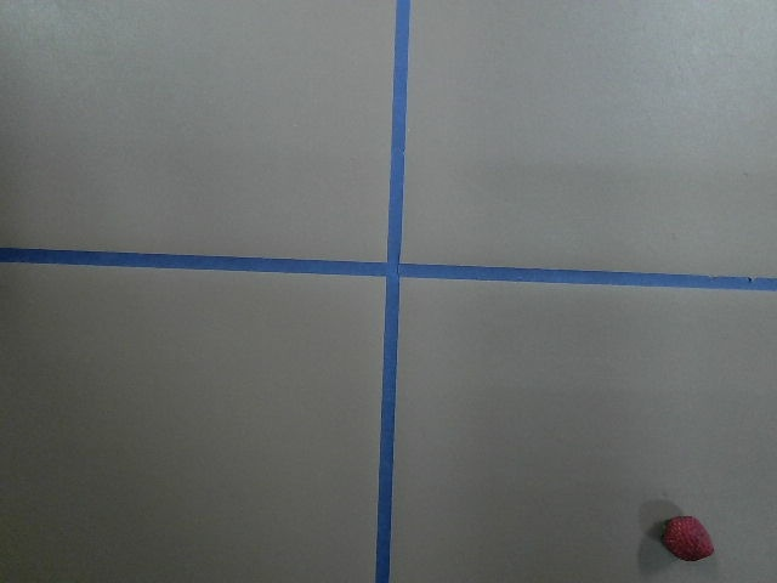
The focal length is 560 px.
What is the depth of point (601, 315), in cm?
41.3
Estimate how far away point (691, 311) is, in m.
0.42
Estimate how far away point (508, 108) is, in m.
0.41
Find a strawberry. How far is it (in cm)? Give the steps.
Position in the image: (686, 539)
Edges: (668, 548), (705, 530)
Size in the image = √((705 − 668)² + (548 − 530)²) = 41 px
Physical size ≈ 2.8 cm
Depth = focal length × physical size ÷ size in the image = 560 × 2.8 ÷ 41 = 38.2 cm
